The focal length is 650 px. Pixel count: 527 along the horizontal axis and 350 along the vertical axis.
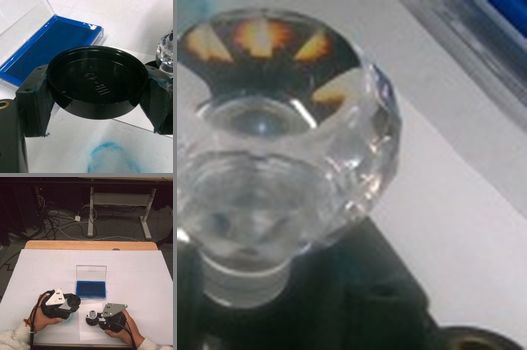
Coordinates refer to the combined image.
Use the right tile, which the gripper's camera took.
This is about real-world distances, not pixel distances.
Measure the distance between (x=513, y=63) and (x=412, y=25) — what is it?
30 millimetres

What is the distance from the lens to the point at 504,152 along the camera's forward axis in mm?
171

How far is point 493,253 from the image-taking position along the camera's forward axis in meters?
0.151

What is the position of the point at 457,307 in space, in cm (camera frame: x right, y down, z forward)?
(2.1, 2.8, 14.1)

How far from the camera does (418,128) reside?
17.1 centimetres

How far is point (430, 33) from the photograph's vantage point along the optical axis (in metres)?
0.195

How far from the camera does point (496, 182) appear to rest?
0.165 meters

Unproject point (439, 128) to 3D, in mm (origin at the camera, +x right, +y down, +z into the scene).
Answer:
(21, -11, 172)

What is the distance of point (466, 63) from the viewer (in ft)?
0.623

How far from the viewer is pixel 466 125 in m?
0.175

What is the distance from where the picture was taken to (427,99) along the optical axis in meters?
0.178

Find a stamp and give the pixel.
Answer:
(255, 149)
